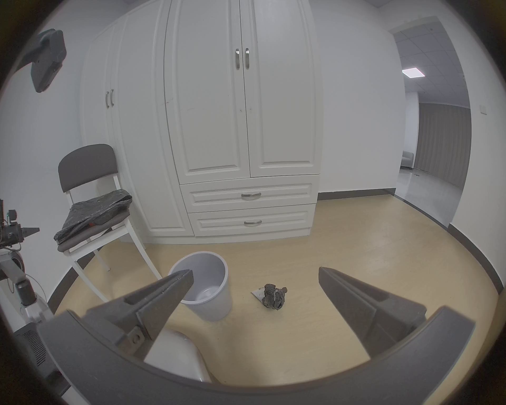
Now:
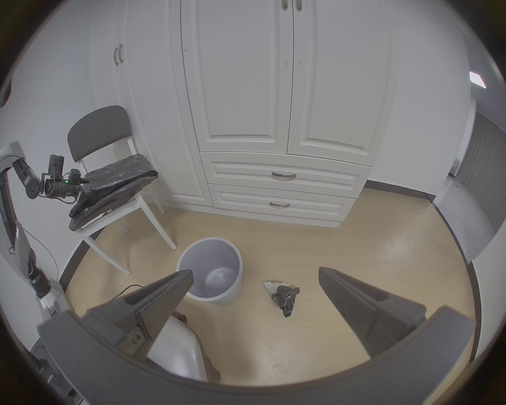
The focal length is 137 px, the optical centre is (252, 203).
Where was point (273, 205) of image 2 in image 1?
[247, 224]
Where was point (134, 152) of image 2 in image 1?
[118, 187]
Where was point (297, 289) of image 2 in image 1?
[284, 288]
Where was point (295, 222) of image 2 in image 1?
[270, 237]
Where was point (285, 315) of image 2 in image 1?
[277, 306]
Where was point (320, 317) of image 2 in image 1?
[315, 311]
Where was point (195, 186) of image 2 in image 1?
[176, 217]
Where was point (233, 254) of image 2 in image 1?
[218, 264]
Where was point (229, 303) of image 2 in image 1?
[223, 319]
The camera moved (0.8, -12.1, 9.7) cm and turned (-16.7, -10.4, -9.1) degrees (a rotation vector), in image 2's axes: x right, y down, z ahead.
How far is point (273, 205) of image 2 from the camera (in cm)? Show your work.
In image 1: (247, 224)
Lens distortion: small
With the camera's turn undone = (247, 224) rotated by (16.7, 10.4, 9.1) degrees = (272, 185)
Parallax in y = 185 − 205 = -20 px
Pixels from centre = 185 − 203 = -18 px
Depth = (focal length × move down − pixels from centre × move ahead) / parallax = (137 × (-12.1) − (-18) × 9.7) / (-20) = (-1657.7 − (-174.6)) / (-20) = -1483.1 / (-20) = 74.2 cm
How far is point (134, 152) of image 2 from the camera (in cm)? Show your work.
In image 1: (118, 187)
Lens distortion: too large to triangulate
Depth by eye ≈ 59.6 cm
